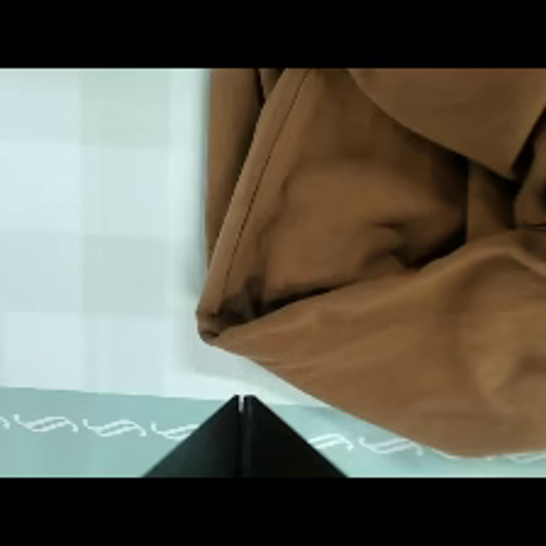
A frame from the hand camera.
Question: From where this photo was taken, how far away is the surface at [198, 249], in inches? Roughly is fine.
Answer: Approximately 11 inches.

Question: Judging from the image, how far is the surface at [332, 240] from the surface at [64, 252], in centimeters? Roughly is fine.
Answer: That's roughly 13 centimeters.

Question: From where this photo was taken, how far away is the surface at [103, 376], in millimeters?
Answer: Close to 295 millimeters.

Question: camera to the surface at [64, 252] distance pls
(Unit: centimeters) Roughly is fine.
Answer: The camera is 28 centimeters from the surface at [64, 252].

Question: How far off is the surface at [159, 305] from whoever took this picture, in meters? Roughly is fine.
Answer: Looks like 0.28 meters.

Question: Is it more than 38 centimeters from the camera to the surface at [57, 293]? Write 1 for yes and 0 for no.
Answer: 0

